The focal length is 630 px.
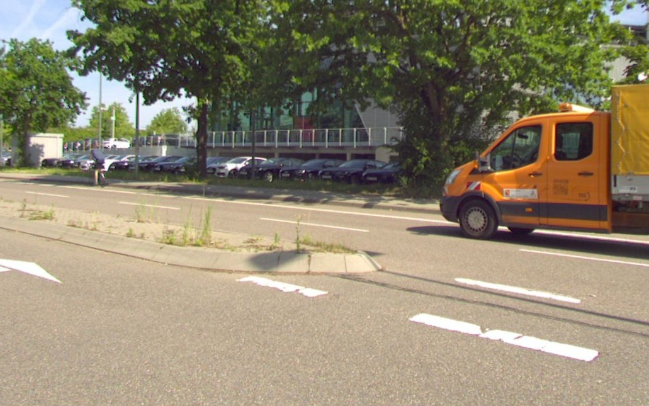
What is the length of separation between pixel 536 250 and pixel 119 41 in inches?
747

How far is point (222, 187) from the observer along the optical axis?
2690 cm

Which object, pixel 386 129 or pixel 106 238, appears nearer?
pixel 106 238

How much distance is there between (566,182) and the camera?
32.4 ft

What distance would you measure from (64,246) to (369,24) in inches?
616

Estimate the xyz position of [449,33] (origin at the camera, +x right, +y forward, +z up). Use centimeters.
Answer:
(417, 2051, 549)

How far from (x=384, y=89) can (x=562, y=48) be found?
5.11 meters

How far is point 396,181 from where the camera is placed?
74.1 feet

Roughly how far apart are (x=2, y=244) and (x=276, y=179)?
1800 cm

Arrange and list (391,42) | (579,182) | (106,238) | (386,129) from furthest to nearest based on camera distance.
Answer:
(386,129) > (391,42) > (579,182) > (106,238)

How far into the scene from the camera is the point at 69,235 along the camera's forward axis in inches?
373

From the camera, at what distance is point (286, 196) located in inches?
868

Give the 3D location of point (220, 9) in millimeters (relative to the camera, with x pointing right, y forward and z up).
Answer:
(-4277, 25061, 7643)

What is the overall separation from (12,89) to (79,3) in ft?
52.1

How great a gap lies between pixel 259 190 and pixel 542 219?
16272mm

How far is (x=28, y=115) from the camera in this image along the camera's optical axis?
4339 centimetres

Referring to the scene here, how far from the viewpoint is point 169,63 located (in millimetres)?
25174

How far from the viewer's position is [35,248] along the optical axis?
9180 mm

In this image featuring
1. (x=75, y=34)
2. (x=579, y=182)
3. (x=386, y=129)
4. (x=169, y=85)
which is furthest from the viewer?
(x=386, y=129)

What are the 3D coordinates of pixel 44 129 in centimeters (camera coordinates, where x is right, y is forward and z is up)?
(-1862, 4182, 478)

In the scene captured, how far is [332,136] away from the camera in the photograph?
46.2m

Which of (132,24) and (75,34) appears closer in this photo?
(132,24)

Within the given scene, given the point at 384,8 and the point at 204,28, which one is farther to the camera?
the point at 204,28
